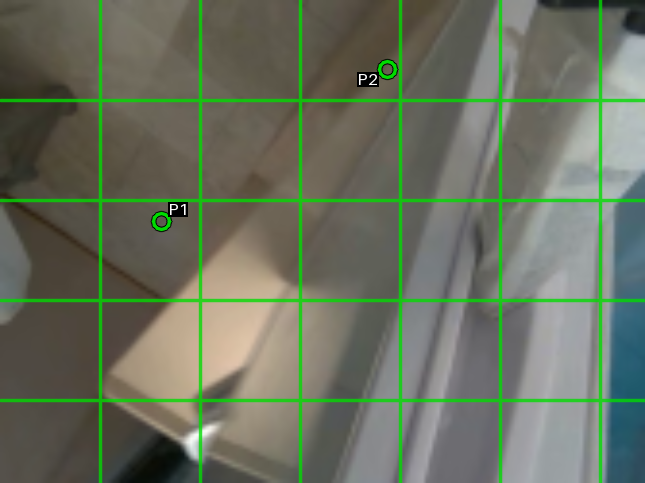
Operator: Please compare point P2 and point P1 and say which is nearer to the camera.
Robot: Point P2
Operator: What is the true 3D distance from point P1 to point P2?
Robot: 1.91 m
